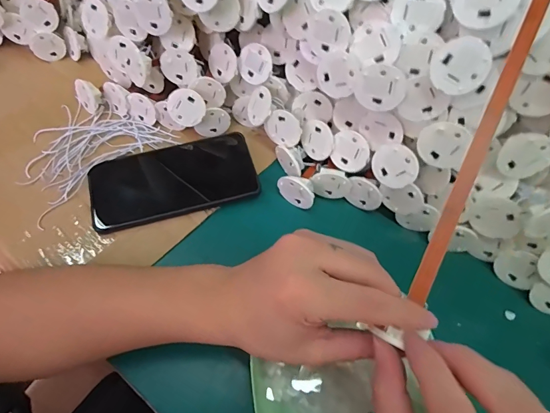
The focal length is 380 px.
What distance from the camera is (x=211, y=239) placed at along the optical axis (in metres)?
0.368

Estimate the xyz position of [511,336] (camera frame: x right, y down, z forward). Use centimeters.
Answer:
(20.0, 10.9, 35.3)

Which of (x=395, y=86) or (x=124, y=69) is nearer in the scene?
(x=395, y=86)

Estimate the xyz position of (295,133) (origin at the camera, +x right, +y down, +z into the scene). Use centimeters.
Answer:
(1.8, -7.2, 36.6)

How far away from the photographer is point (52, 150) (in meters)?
0.378

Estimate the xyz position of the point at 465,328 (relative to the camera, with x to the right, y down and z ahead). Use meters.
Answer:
(0.161, 0.102, 0.349)

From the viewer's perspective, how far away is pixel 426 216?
14.43 inches

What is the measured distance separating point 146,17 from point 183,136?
0.403 ft

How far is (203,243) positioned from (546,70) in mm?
315

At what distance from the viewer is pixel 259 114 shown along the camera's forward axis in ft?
1.230

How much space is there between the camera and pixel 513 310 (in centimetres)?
36.0

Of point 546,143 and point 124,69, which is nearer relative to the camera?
point 546,143

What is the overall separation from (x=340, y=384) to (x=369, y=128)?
214 mm

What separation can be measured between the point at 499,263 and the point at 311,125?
21.1 cm

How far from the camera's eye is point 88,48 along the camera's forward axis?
1.428ft

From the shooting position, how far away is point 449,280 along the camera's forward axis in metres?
0.366

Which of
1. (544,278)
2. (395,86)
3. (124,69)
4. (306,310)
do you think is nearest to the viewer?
(306,310)

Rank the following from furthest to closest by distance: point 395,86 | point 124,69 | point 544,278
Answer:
point 124,69 → point 544,278 → point 395,86

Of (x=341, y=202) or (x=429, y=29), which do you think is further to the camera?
(x=341, y=202)

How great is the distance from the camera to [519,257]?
358 mm

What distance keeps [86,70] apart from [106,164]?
0.167 metres

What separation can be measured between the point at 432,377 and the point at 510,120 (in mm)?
235

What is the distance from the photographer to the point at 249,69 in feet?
1.212
